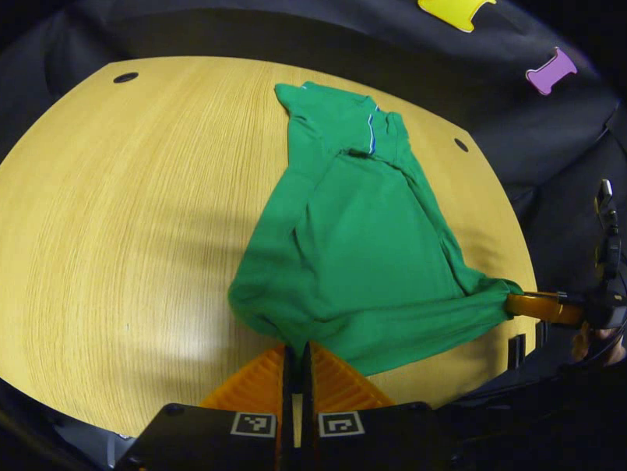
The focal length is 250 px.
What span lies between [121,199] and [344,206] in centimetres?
26.1

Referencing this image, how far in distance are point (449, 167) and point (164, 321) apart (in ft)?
1.850

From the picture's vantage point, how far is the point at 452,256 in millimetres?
316

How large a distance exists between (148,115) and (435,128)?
0.623 m

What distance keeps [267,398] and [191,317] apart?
0.141 m

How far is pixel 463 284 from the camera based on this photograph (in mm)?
302

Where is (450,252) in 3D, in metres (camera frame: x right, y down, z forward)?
(0.196, 0.025, 0.318)

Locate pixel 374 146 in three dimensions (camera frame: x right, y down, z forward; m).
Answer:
(0.097, -0.159, 0.366)

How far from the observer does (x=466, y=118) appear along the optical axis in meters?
0.573

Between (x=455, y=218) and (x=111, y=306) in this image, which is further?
(x=455, y=218)

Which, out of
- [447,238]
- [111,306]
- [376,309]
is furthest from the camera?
[447,238]

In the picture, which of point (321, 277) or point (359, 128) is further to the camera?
point (359, 128)

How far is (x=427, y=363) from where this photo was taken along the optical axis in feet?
0.778

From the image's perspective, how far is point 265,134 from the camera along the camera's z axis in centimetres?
32.2

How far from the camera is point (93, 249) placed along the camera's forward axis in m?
0.181

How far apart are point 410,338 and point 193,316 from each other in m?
0.222

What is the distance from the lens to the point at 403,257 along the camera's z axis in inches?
11.49

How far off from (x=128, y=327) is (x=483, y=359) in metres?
0.453

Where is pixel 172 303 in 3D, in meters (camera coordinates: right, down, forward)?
(-0.127, 0.069, 0.192)

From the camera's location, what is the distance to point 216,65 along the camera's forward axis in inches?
14.84

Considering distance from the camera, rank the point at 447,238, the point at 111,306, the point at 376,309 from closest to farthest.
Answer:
the point at 111,306 → the point at 376,309 → the point at 447,238

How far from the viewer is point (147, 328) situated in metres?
0.173
